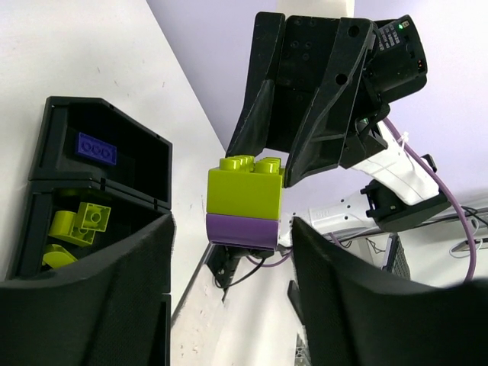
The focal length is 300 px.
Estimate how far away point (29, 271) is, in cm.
29.6
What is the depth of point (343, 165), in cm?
35.9
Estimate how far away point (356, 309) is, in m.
0.063
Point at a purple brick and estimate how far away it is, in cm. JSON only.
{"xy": [90, 148], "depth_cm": 43.2}
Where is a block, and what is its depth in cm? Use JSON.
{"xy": [245, 188], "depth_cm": 12.7}
